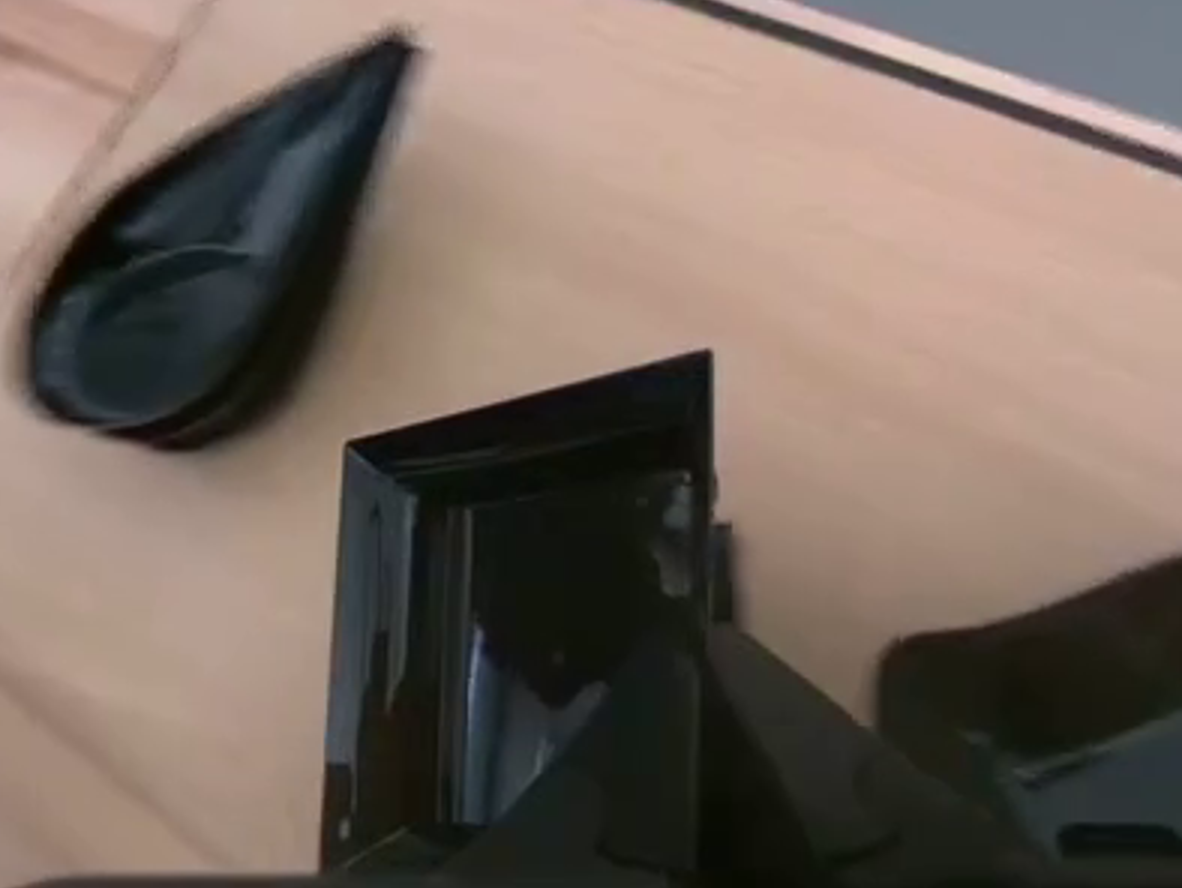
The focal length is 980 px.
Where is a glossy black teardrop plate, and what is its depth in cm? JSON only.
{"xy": [187, 289], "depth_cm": 18.7}
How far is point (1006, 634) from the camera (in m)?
0.160
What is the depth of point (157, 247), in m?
0.186
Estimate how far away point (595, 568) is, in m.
0.129
